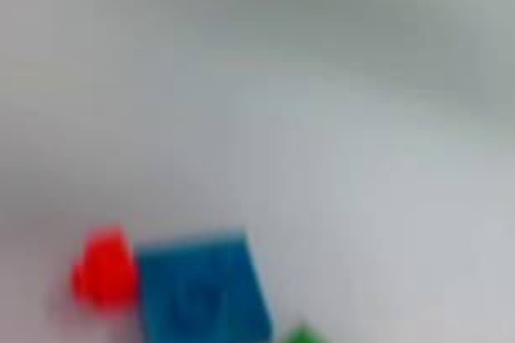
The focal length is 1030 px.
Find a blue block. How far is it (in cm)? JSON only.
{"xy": [201, 299], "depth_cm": 27.0}
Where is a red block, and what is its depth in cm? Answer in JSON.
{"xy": [103, 276], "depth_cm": 26.8}
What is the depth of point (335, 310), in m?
0.288
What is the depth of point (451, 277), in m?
0.305
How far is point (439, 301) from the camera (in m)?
0.298
